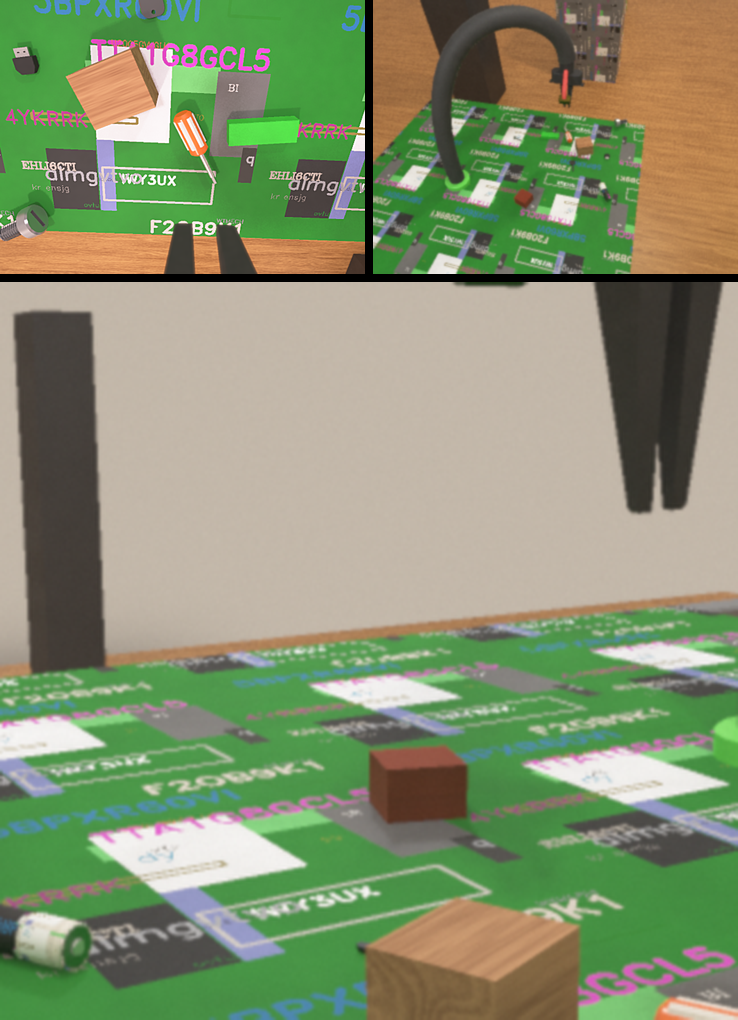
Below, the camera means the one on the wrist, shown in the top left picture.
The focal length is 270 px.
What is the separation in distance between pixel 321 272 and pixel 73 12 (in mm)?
1619

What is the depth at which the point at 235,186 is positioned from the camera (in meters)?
0.342

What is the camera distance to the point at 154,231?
0.367 metres

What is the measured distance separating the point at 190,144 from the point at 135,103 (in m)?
0.080

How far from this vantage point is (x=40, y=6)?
0.842ft

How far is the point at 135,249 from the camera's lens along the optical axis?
1314 millimetres

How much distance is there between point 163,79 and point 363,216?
1.044 ft

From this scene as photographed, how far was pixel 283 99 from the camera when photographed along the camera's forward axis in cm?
29.9

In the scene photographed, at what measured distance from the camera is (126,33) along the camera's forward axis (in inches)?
10.57

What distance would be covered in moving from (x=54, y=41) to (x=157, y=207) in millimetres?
226

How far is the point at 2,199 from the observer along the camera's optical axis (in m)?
0.342

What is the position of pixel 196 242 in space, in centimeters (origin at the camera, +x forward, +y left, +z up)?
(130.6, -6.7, -50.6)

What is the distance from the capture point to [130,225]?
363mm

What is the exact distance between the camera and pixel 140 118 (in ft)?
0.997

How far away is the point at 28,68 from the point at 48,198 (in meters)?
0.166

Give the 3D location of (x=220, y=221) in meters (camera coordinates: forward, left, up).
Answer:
(0.363, -0.050, -0.113)

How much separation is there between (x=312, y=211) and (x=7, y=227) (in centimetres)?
38.6

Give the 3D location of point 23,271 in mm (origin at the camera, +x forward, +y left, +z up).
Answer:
(1357, 799, -672)
